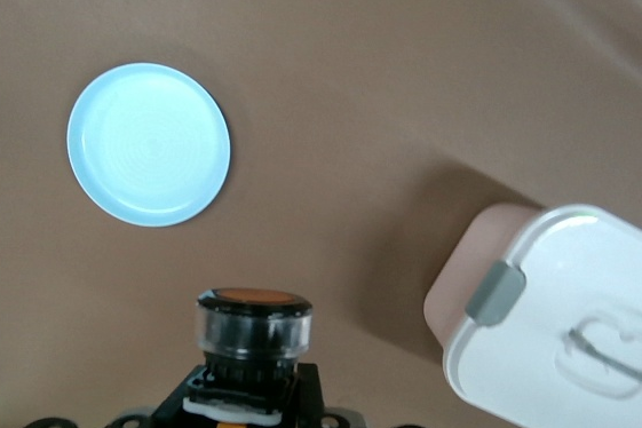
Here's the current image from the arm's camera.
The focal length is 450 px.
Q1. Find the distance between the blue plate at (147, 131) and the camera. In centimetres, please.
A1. Close to 52.0cm.

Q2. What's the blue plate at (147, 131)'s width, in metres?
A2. 0.185m or so.

